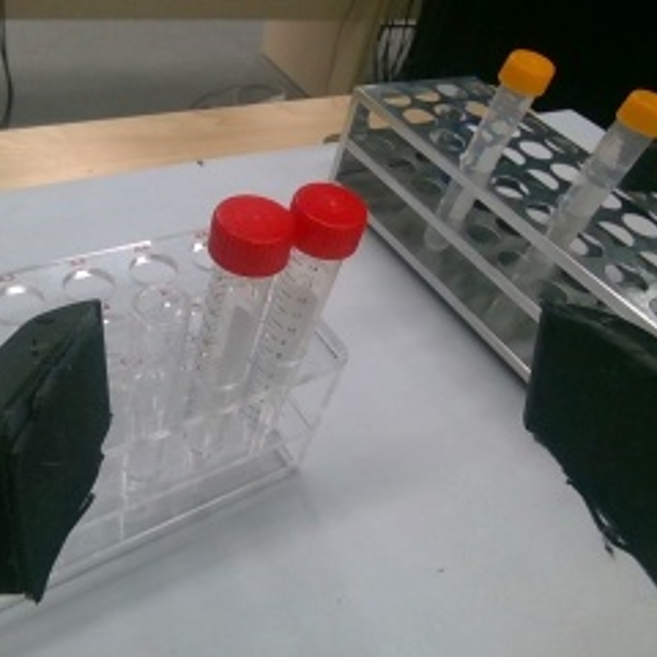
Query: Compare the depth of the red-capped tube @ 253,247 and the metal rack @ 636,247. Which is farther? Tell me briefly.
Result: Farther: the metal rack
Query: How wide does the red-capped tube @ 253,247 measure? Tell me briefly.
Result: About 2.0 cm across.
